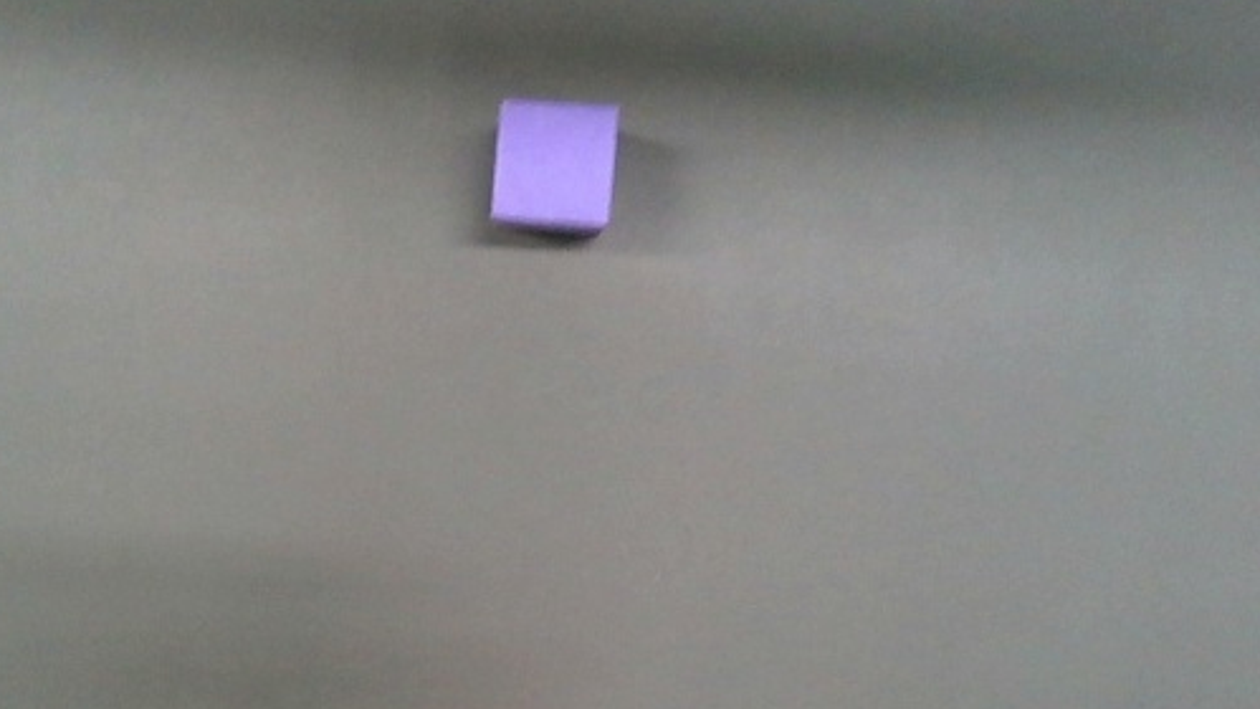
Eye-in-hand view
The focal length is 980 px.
The span of the purple block at x=557, y=148 from edge to edge is 6 centimeters.
Looking through the camera, the purple block at x=557, y=148 is about 51 centimeters away.
